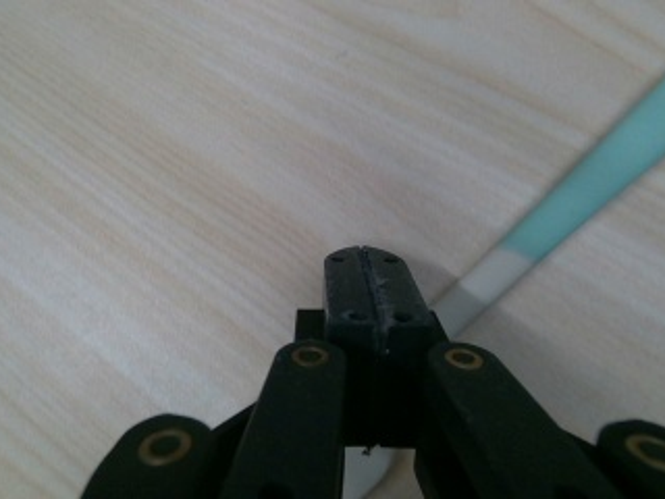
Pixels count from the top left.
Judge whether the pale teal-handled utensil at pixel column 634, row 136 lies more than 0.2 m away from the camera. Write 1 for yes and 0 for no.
0
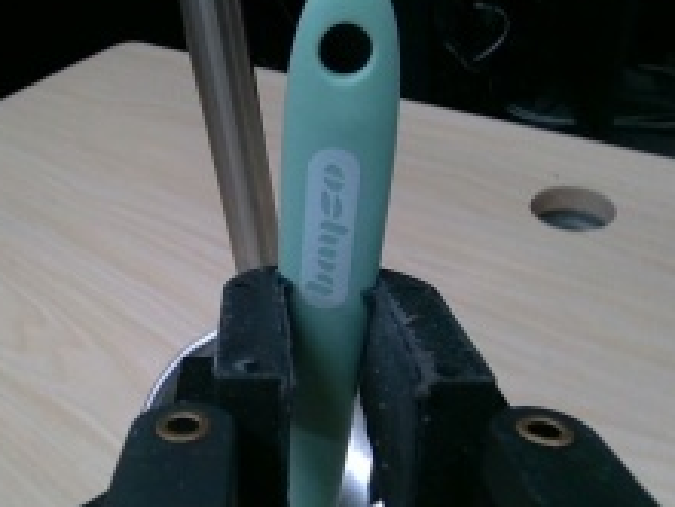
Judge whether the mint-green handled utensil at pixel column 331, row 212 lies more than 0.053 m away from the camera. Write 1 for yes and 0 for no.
1
